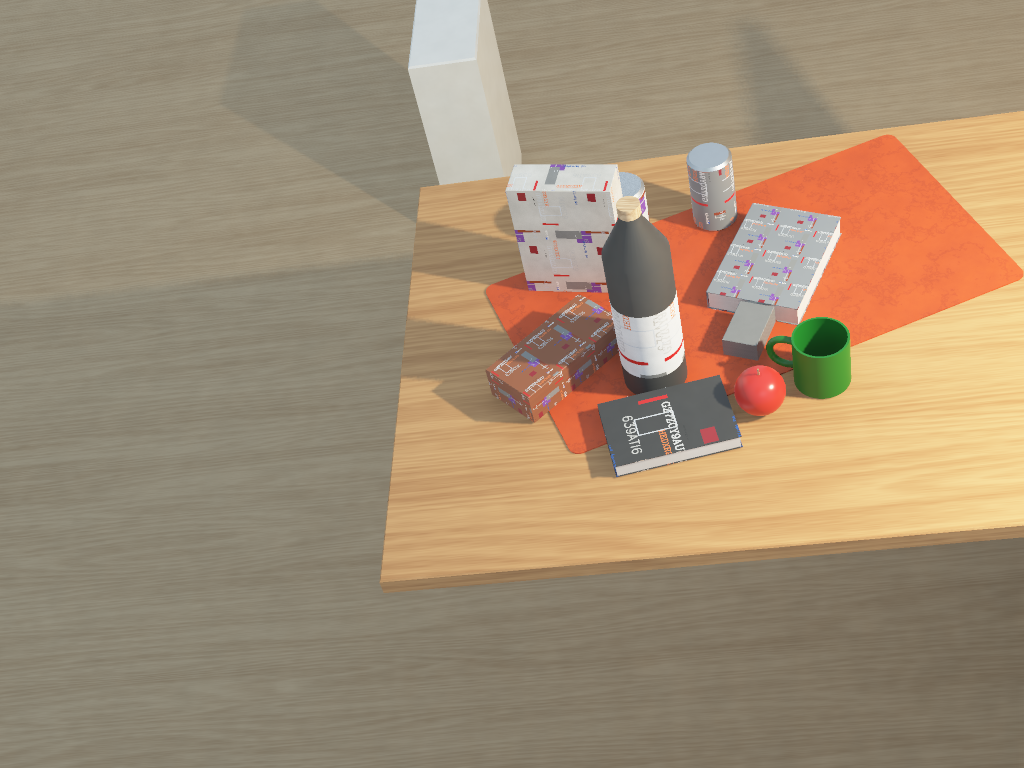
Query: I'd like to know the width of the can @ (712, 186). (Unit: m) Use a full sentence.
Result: The estimated width of the can @ (712, 186) is 0.07 meters.
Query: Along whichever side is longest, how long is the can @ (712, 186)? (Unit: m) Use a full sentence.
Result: The maximum extent of the can @ (712, 186) is roughly 0.13 meters.
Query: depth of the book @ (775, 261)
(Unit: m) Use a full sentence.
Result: Looking through the camera, the book @ (775, 261) is about 2.17 meters away.
